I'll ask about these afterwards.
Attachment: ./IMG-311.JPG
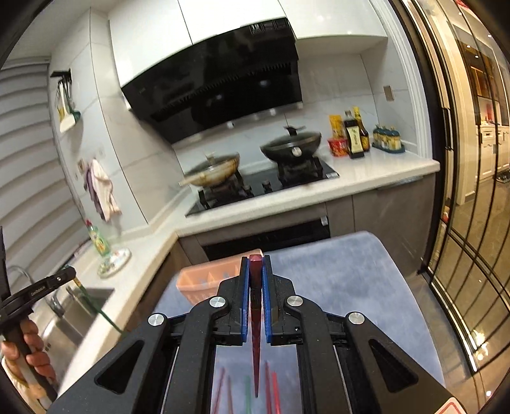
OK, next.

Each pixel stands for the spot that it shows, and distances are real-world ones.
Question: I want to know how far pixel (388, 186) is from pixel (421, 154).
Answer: Roughly 349 mm

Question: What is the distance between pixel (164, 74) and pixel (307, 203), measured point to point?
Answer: Roughly 913 mm

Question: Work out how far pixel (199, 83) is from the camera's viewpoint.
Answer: Roughly 816 mm

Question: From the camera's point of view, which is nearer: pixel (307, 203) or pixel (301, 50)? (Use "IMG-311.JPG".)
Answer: Pixel (307, 203)

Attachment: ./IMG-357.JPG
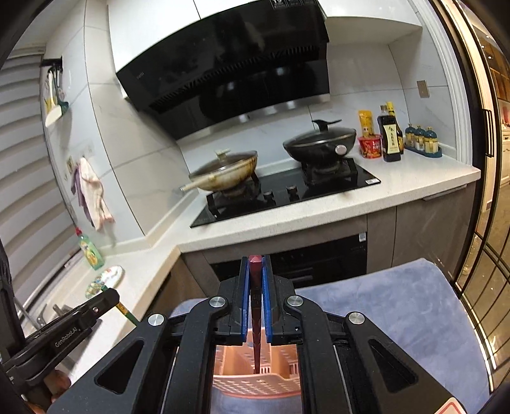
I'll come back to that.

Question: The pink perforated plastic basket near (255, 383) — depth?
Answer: Roughly 169 mm

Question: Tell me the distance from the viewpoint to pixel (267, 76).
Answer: Roughly 787 mm

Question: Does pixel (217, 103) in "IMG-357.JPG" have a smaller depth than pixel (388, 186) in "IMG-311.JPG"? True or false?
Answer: False

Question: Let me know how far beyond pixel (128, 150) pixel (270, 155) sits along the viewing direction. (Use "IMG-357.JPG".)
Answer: Roughly 410 mm

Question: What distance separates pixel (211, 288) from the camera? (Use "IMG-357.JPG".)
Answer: Roughly 796 mm

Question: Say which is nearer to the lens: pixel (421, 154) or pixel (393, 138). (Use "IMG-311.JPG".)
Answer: Pixel (421, 154)

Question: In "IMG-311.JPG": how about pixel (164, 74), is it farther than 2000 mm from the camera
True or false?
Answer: False

